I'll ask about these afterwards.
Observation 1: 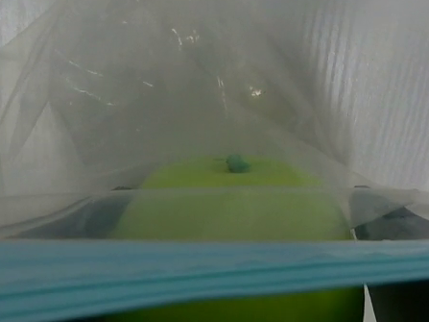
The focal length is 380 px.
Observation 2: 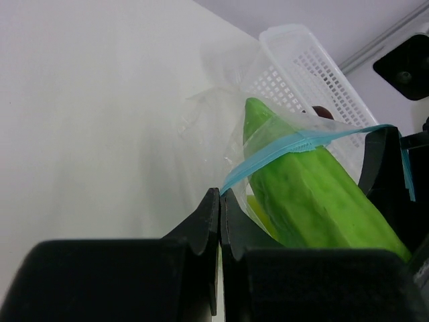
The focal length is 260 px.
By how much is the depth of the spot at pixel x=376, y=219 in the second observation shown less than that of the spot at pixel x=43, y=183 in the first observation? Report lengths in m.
0.034 m

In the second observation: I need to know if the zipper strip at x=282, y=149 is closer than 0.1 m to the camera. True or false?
False

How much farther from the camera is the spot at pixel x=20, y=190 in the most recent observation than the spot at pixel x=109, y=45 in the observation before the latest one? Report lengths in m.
0.082 m

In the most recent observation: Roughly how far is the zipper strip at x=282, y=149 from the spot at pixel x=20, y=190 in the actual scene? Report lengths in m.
0.215 m

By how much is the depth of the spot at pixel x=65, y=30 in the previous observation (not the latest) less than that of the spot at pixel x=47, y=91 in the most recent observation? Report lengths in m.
0.134 m

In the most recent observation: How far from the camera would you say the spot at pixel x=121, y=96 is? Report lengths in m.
0.319 m

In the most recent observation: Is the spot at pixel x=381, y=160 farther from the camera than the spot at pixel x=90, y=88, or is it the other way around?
The spot at pixel x=90, y=88

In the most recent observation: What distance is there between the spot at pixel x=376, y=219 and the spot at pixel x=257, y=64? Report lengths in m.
0.347 m

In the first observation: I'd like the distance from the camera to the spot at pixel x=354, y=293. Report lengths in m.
0.086 m

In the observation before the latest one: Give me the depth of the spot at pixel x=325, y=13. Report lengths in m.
0.130 m

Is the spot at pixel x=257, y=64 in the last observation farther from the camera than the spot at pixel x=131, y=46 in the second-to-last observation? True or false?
True

